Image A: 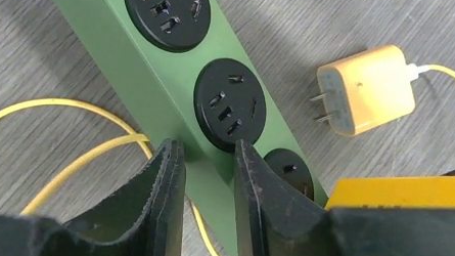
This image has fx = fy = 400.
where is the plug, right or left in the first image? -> right
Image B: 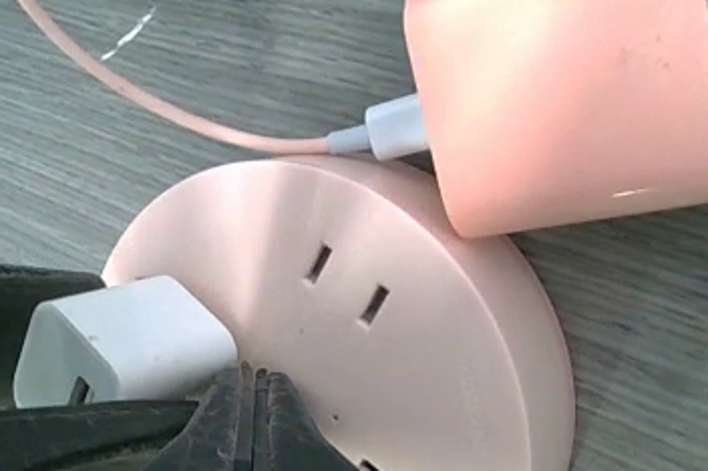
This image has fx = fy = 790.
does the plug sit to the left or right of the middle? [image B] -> left
